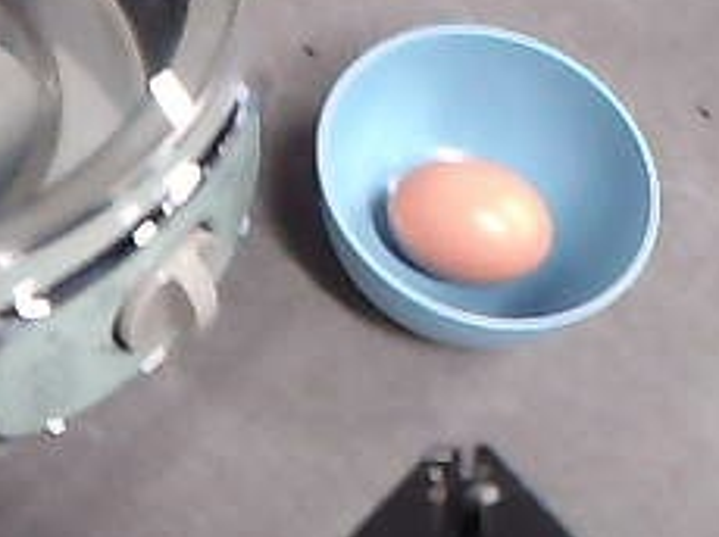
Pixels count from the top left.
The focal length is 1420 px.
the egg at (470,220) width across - 5.9 centimetres
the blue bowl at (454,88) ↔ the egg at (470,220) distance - 5.3 centimetres
